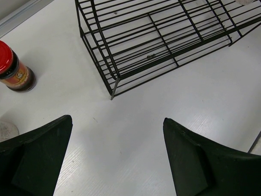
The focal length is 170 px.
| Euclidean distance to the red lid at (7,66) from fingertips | 0.257 m |
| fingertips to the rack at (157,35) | 0.430 m |
